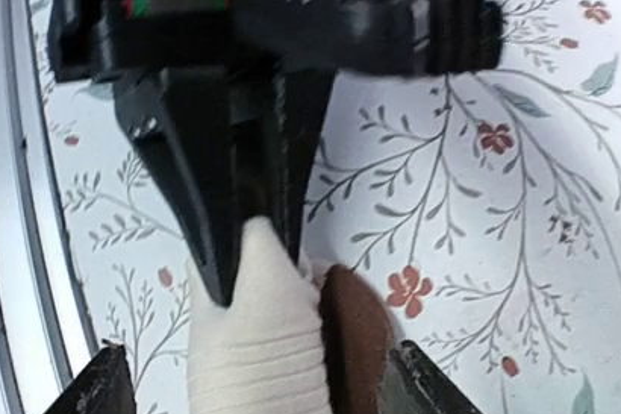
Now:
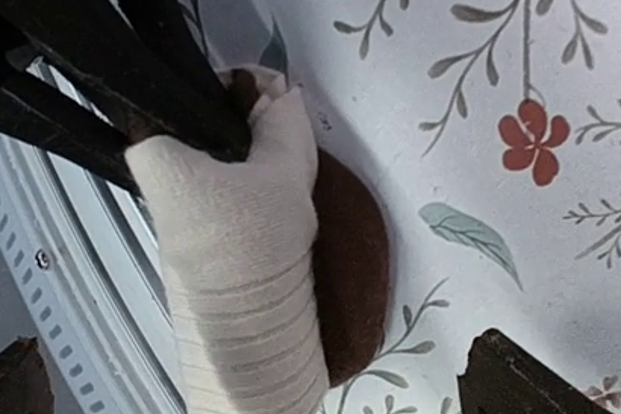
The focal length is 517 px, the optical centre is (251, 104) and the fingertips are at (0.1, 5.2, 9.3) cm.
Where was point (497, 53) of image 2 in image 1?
[396, 236]
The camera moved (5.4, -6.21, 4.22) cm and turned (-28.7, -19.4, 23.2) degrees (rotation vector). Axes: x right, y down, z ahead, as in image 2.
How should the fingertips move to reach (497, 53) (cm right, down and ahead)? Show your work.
Match in image 1: (396, 236)
Lens distortion: noticeable, but triangulation still works here
With the camera's turn undone = (396, 236) rotated by (28.7, 19.4, -23.2) degrees = (615, -151)
Shift in y = -151 - 53 = -204 px
Pixels from centre = -151 - 104 = -255 px
Depth = (focal length * move down - pixels from centre * move ahead) / shift = (517 * (-6.21) - (-255) * 4.22) / (-204) = (-3210.57 - (-1076.1)) / (-204) = -2134.47 / (-204) = 10.5 cm
Right of the camera ≈ 5.5 cm
Down from the camera ≈ -1.1 cm
Offset = (right, down, depth) - fingertips = (5.5, -1.1, 10.5) - (0.1, 5.2, 9.3) = (5.4, -6.3, 1.2) cm
Between the fingers? no
